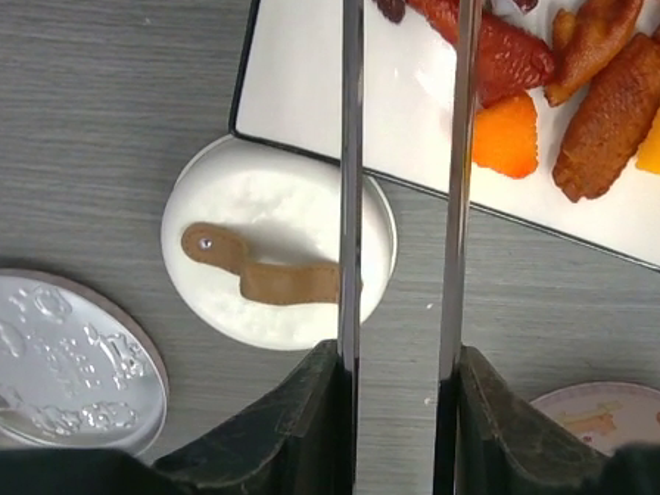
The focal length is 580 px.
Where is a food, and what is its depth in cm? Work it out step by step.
Location: (612, 123)
Edge pixels: (581, 103), (644, 137)
Span in pixels = sqrt((644 - 581)^2 + (137 - 103)^2) = 72 px
Physical span: about 2.9 cm
Depth = focal length * physical span / span in pixels = 580 * 2.9 / 72 = 23.4 cm
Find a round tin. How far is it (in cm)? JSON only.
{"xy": [39, 363], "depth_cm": 32.2}
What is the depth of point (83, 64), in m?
0.24
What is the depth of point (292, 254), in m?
0.26
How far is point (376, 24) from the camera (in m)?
0.22
